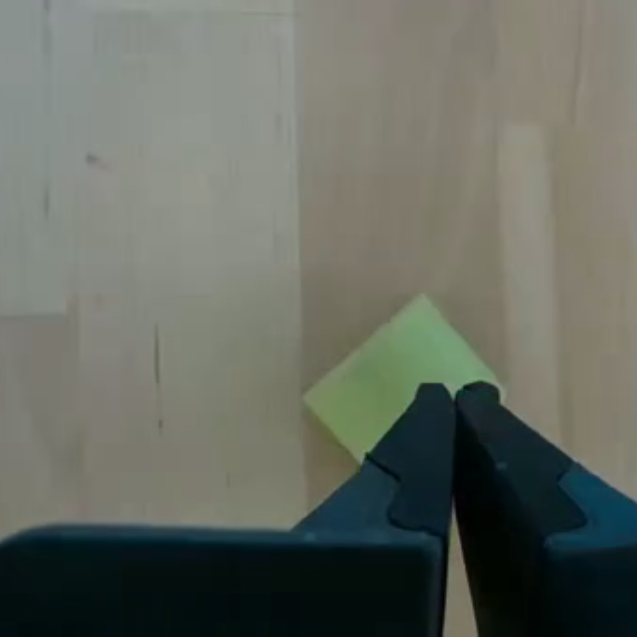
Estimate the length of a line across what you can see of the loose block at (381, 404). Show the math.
True span ≈ 3.6 cm
Edges: (338, 442), (460, 337)
Span in the image = √((460 - 338)² + (442 - 337)²) = 161 px
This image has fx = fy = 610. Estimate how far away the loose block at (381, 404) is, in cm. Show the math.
Distance = focal length · true span / span in the image = 610 · 3.6 / 161 = 13.6 cm
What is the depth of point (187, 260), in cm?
13.4
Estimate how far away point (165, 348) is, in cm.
13.2
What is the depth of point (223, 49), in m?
0.137
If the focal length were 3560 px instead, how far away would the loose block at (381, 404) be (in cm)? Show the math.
Distance = focal length · true span / span in the image = 3560 · 3.6 / 161 = 79.6 cm
